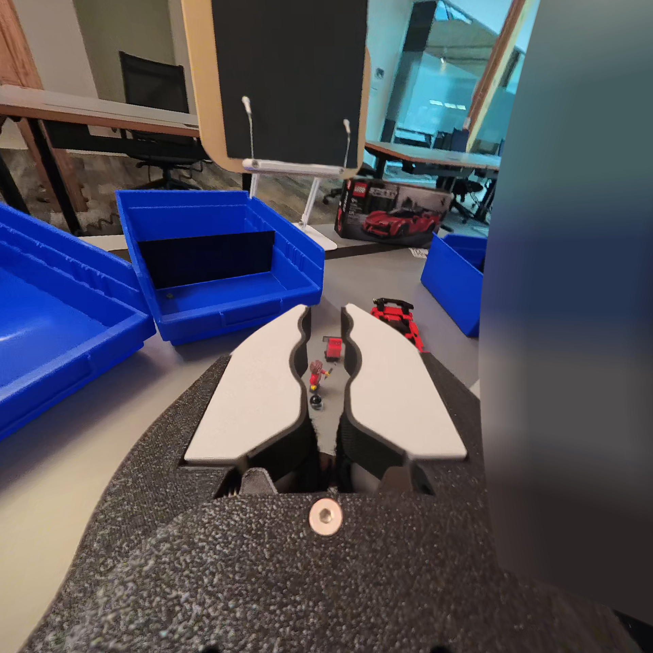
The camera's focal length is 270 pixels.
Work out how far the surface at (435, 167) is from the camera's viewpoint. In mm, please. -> The depth is 2553 mm.
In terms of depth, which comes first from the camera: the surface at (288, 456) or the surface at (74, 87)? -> The surface at (288, 456) is closer to the camera.
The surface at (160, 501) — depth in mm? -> About 56 mm from the camera.
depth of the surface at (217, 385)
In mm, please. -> I'd say 83 mm.
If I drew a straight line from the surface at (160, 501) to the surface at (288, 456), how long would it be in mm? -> About 29 mm.
